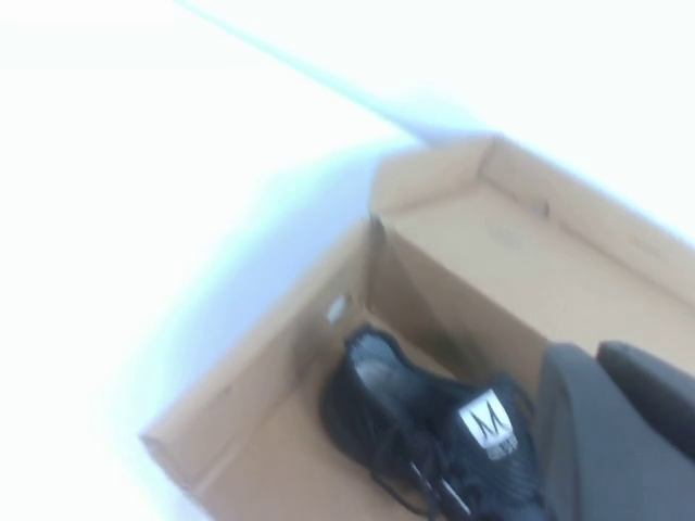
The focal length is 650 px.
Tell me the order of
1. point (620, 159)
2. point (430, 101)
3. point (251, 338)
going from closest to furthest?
point (251, 338)
point (620, 159)
point (430, 101)

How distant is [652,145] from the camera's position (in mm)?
497

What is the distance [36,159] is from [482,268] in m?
0.453

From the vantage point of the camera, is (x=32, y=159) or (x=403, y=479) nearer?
(x=403, y=479)

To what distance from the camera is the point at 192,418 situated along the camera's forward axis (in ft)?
1.276

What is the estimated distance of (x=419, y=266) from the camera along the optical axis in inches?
17.76

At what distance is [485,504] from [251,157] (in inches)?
15.40

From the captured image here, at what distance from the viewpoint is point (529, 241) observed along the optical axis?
20.15 inches

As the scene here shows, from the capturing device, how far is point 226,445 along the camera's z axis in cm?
46.4

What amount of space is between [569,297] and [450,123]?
230 mm

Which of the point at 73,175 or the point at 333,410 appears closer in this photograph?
the point at 333,410

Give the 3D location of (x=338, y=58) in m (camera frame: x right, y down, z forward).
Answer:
(0.000, -0.209, 0.653)

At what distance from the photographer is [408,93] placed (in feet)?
2.057

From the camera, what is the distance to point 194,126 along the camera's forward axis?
0.665 metres

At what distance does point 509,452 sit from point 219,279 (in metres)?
0.293

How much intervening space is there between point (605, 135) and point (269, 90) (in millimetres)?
341

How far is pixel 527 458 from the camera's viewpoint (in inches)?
15.71

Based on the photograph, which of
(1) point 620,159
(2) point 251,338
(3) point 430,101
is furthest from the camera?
(3) point 430,101

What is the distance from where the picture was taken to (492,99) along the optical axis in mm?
564

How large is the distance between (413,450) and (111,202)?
1.226ft

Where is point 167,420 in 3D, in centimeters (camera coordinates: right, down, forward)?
(-9.9, 8.9, 38.0)

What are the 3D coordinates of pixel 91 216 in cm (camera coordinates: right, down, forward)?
(-22.8, -4.8, 60.9)

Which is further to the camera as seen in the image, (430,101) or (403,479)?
(430,101)
